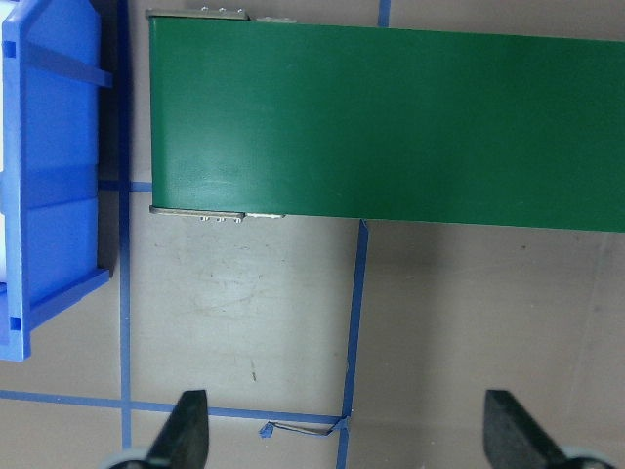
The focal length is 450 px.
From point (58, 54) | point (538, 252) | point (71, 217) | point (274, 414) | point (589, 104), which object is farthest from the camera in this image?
point (274, 414)

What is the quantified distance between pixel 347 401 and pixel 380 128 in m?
0.291

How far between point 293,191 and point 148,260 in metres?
0.185

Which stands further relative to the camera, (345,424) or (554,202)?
(345,424)

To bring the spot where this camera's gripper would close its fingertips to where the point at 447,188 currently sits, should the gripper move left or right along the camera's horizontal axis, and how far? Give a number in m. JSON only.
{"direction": "right", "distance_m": 0.097}

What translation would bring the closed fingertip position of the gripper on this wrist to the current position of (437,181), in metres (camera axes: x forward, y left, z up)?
(0.213, -0.088, 0.103)

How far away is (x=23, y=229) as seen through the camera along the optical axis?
0.321m

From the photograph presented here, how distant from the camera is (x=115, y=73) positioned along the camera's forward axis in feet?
1.399

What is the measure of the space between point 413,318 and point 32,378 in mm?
414

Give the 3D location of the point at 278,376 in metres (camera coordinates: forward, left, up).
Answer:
(0.484, 0.039, -0.150)

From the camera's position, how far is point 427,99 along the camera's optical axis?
362 mm

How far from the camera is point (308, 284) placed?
18.27 inches

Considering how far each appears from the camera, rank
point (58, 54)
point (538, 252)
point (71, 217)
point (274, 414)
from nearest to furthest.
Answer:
point (58, 54)
point (71, 217)
point (538, 252)
point (274, 414)

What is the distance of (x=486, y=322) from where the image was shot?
0.468 metres

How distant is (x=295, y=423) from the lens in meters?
0.493

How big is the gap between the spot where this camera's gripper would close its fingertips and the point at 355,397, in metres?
0.348

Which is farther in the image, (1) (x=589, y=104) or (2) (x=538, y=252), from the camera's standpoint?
(2) (x=538, y=252)

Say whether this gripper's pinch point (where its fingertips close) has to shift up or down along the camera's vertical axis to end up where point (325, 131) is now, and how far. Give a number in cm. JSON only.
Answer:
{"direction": "up", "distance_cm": 14.3}

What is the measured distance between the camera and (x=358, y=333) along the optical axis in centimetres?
47.3

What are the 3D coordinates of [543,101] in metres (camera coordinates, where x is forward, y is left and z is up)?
(0.361, -0.182, 0.108)

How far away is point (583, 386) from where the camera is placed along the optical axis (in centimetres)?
48.0

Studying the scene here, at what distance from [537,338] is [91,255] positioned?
1.508 feet

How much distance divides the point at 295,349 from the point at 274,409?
2.91 inches

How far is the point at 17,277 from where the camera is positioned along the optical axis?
323 mm

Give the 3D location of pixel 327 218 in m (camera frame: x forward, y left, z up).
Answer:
(0.452, -0.013, 0.018)

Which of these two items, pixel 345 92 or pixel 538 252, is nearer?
pixel 345 92

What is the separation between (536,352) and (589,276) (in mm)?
95
